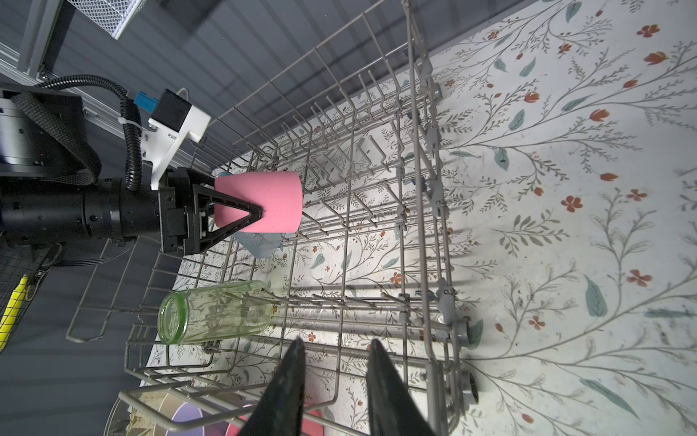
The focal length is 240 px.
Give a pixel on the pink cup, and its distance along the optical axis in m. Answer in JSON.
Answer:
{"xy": [271, 193], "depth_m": 0.306}

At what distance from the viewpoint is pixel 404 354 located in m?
0.267

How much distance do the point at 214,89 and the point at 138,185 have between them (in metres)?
0.485

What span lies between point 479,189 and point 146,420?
0.566m

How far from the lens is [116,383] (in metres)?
0.647

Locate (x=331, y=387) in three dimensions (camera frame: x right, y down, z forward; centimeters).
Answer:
(-0.6, 22.8, 33.9)

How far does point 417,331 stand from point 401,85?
41.6 centimetres

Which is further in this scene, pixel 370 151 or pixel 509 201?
pixel 370 151

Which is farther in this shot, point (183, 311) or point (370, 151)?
point (370, 151)

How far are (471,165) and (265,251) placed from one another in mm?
354

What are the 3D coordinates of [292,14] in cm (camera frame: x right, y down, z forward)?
(-8.1, -35.1, 46.2)

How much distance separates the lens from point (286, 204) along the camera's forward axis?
0.314 m

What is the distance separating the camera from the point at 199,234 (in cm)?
25.2

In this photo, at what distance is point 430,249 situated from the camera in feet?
1.084

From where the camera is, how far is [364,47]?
1.648 ft

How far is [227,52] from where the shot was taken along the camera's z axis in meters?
0.537

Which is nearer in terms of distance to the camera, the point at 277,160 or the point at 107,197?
the point at 107,197

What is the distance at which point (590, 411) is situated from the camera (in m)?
0.203
